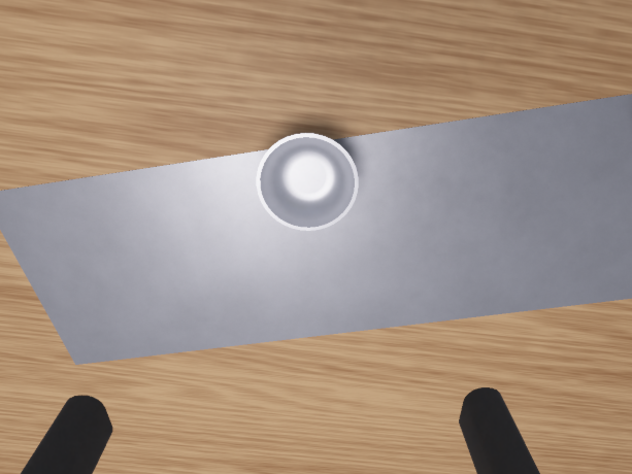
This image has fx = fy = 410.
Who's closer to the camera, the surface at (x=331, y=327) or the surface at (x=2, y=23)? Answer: The surface at (x=2, y=23)
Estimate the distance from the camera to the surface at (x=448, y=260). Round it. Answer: 15 inches
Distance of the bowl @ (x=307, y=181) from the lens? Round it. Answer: 14 inches
